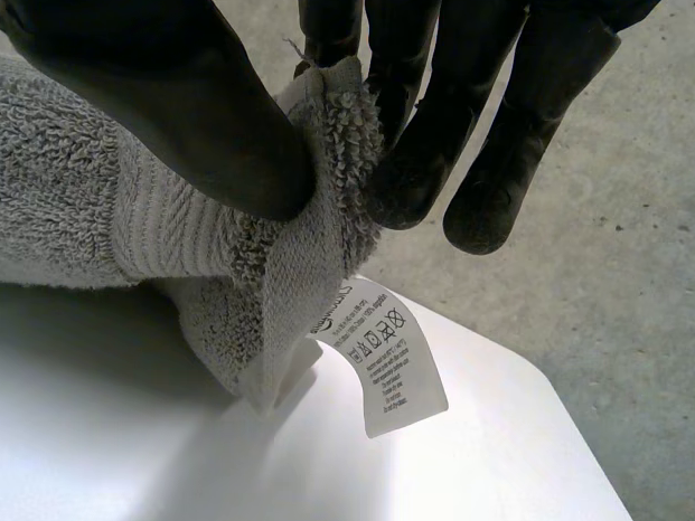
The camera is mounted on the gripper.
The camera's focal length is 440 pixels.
> From the camera's point of view, is the point at x=388, y=480 or the point at x=531, y=261 farther away?
The point at x=531, y=261.
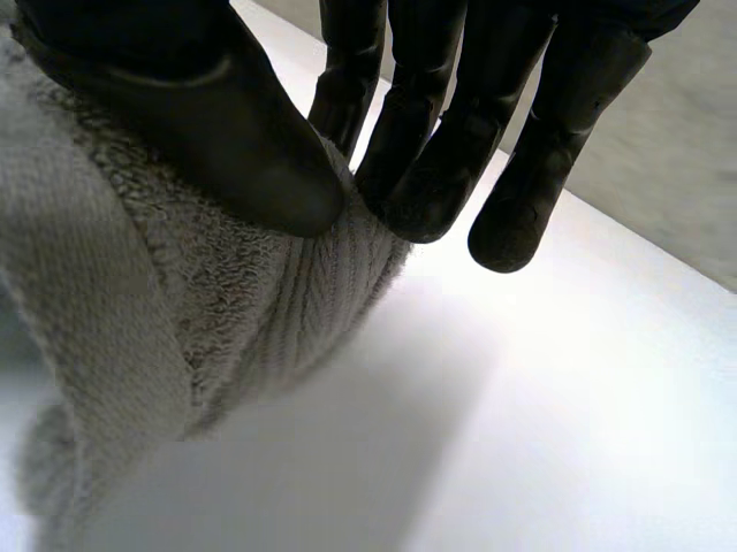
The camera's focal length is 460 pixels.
> From the camera's point of view, is the point at x=628, y=431 or the point at x=682, y=127 farther away?
The point at x=682, y=127.
